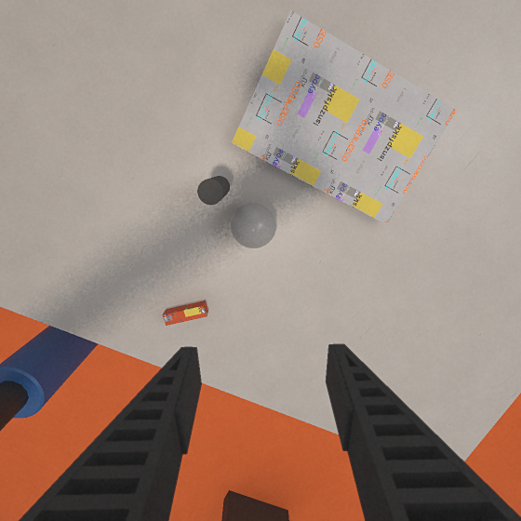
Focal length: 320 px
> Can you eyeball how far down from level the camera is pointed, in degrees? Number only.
73
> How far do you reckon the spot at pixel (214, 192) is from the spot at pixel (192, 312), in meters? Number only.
0.182
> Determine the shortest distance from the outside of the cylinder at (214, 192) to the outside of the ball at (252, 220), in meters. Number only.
0.021
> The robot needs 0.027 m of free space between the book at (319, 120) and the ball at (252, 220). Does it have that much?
Yes
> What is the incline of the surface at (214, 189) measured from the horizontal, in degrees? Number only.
0
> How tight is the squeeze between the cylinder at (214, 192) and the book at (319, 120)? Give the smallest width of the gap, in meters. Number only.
0.040
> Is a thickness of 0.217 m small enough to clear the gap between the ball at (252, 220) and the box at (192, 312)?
No
